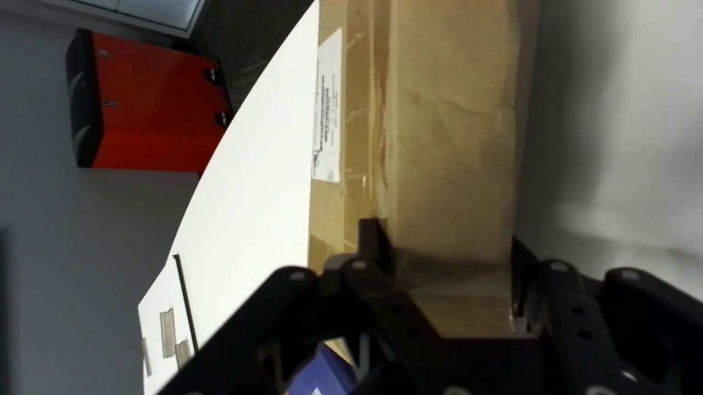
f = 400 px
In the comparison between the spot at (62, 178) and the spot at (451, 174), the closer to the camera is the spot at (451, 174).
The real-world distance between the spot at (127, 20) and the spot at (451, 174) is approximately 9.1 feet.
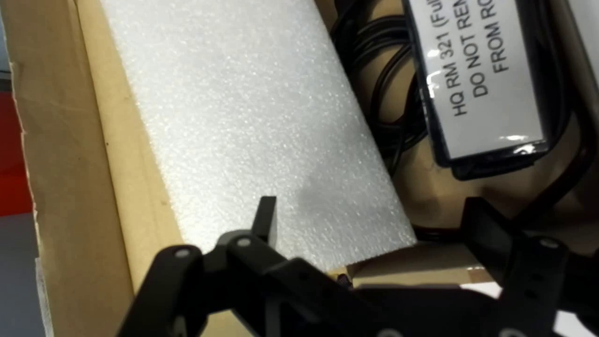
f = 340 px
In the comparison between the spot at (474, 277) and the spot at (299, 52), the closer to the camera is the spot at (474, 277).
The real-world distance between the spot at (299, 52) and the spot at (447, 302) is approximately 0.5 feet.
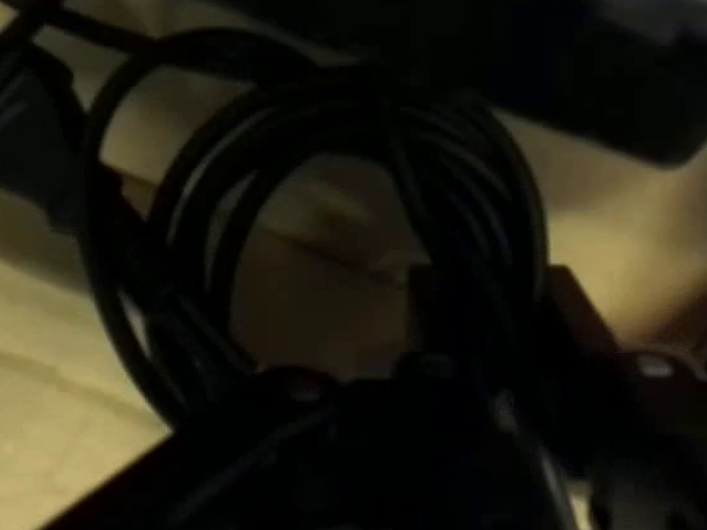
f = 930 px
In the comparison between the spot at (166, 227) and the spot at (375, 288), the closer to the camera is the spot at (166, 227).
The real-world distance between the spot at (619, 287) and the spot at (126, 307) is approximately 0.3 feet.
